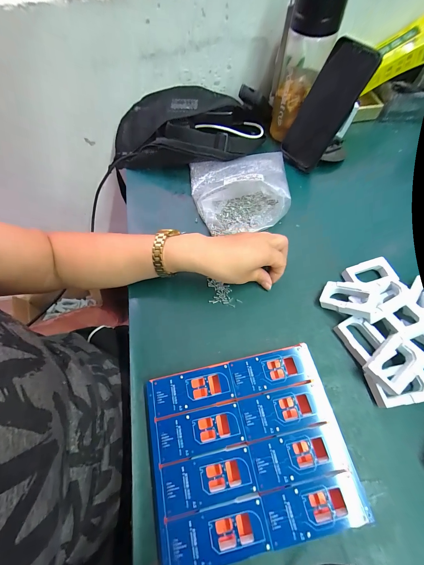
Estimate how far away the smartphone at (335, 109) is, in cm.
37.3
